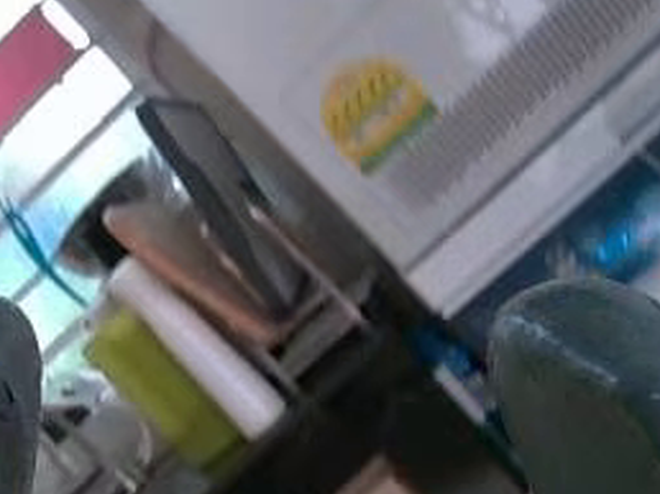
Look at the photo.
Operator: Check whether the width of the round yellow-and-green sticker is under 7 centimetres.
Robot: no
